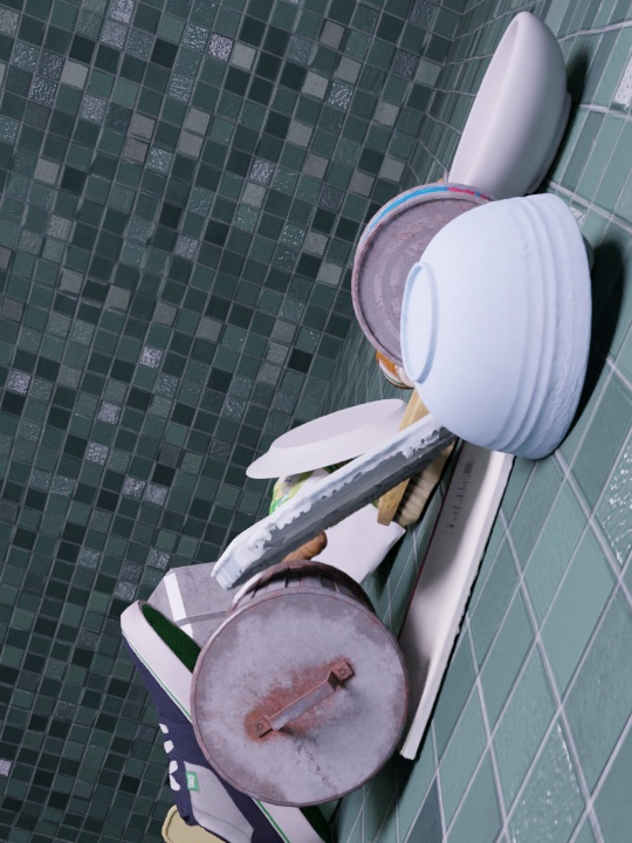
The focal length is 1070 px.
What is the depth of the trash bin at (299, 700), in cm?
72.3
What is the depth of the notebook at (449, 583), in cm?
73.0
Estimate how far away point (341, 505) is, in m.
0.715
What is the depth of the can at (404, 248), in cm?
74.9
